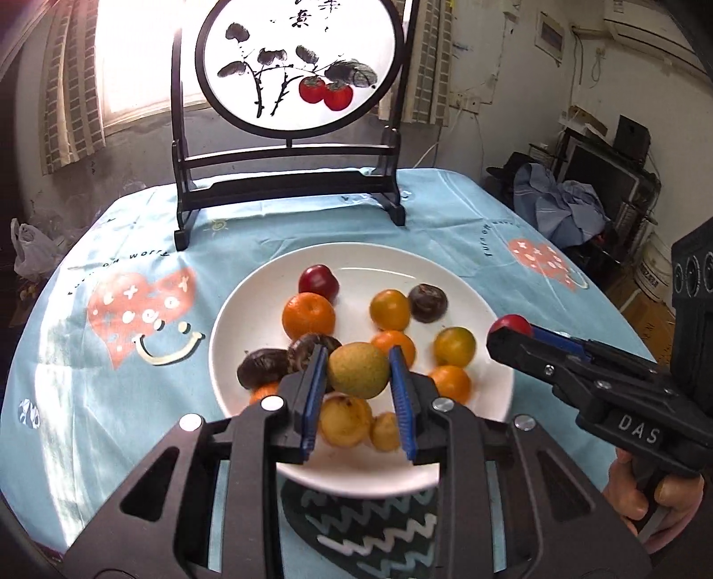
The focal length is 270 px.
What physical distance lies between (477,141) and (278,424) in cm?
138.5

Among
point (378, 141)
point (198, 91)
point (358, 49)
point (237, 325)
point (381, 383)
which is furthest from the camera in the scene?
point (378, 141)

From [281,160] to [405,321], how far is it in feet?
2.98

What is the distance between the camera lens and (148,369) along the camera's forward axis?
186mm

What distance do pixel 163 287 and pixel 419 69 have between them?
0.95 metres

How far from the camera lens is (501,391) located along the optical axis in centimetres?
18.5

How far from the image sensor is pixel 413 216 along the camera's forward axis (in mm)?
453

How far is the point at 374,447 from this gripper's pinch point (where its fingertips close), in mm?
92

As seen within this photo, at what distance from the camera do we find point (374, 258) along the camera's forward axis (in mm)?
310

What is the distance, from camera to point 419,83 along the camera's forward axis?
738 millimetres

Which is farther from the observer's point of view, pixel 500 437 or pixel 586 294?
pixel 586 294

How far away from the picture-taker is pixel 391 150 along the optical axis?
0.41 m

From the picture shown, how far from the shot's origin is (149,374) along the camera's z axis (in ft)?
0.60

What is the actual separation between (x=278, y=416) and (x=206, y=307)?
0.22 m

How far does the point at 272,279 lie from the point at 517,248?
382 millimetres

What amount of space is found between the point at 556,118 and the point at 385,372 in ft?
5.64

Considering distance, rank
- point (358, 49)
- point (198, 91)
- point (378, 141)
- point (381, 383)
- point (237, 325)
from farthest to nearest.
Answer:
point (378, 141) → point (198, 91) → point (358, 49) → point (237, 325) → point (381, 383)

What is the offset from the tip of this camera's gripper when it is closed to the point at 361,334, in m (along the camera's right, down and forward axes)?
(0.004, 0.013, 0.120)

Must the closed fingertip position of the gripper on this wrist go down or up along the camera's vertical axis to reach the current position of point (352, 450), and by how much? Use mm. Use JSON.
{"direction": "down", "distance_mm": 83}

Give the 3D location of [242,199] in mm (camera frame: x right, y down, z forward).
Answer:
(-181, -133, 395)

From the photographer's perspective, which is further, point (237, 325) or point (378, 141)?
point (378, 141)

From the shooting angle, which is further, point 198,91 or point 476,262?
point 198,91

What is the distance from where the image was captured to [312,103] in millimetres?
334

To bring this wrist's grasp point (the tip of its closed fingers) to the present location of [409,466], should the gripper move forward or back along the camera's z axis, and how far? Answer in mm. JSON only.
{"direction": "forward", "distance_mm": 24}

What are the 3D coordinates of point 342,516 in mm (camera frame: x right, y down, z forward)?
(-10, 158, 134)

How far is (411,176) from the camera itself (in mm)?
614

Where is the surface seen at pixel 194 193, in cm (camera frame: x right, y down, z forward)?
(-25.5, -14.2, 36.2)
